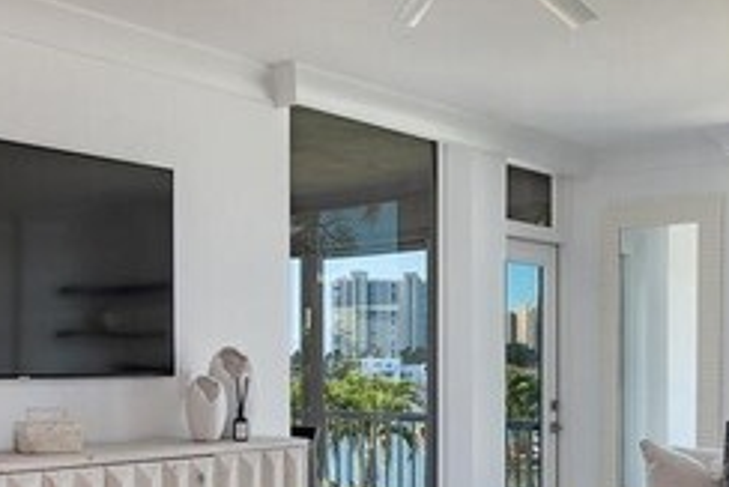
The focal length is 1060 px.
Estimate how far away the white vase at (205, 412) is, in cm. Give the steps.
Edges: (205, 374), (205, 442)
True size ~ 26.5 cm
Apparent size = 442 - 374 = 68 px
Distance from the camera = focal length * true size / apparent size = 1060 * 26.5 / 68 = 413.1 cm
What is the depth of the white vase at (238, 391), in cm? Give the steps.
Edges: (223, 346), (250, 435)
True size ~ 37.6 cm
Apparent size = sqrt((250 - 223)**2 + (435 - 346)**2) = 93 px
Distance from the camera = focal length * true size / apparent size = 1060 * 37.6 / 93 = 428.6 cm
